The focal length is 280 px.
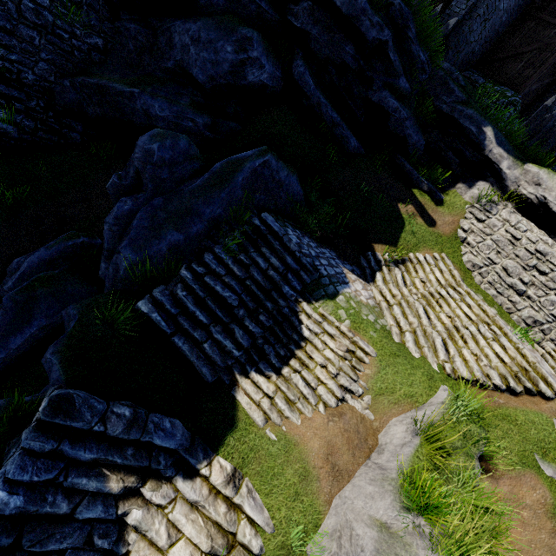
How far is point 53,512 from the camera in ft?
11.9

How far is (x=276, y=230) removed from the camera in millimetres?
7426

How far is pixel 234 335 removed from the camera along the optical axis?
240 inches

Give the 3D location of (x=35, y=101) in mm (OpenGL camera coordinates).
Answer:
(-7684, 5594, -8797)

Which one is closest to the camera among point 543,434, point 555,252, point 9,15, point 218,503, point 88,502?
point 88,502

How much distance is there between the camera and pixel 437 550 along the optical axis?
3785 mm

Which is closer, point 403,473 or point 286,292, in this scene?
point 403,473

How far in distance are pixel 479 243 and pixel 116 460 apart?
41.9 feet

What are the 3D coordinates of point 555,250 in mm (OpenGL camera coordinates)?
(9704, 957, -9719)

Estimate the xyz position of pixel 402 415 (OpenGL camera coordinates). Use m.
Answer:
(2.57, -2.84, -5.73)

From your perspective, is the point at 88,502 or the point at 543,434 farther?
the point at 543,434

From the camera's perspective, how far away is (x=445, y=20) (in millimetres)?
13695

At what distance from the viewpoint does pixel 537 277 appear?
32.4ft

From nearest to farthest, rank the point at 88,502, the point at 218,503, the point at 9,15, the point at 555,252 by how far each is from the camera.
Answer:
1. the point at 88,502
2. the point at 218,503
3. the point at 9,15
4. the point at 555,252

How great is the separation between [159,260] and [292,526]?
568 centimetres

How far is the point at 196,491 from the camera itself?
4445 mm

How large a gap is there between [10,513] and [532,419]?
9.01 metres

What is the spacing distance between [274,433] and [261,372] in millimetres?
1195

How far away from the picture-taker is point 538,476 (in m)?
5.19

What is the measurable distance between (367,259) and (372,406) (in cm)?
541

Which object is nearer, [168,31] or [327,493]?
[327,493]

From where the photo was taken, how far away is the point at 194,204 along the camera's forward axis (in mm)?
6758

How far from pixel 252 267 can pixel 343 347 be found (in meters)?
2.88
